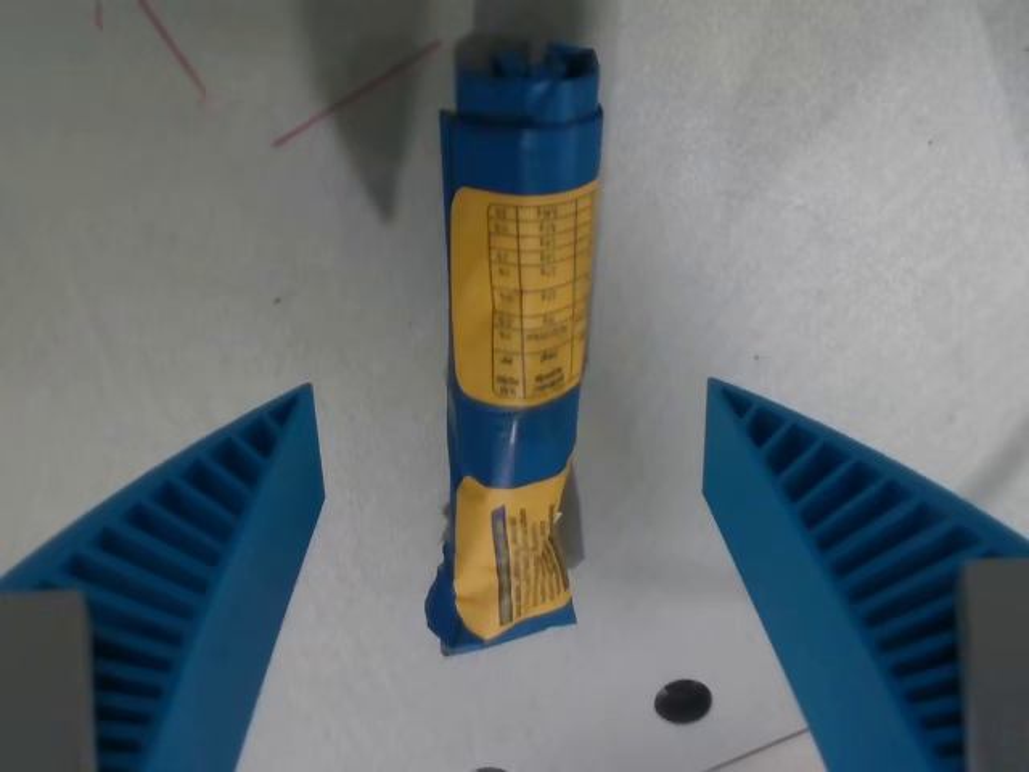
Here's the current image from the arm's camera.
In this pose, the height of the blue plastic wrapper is 0.036 m.
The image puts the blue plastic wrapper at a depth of 0.196 m.
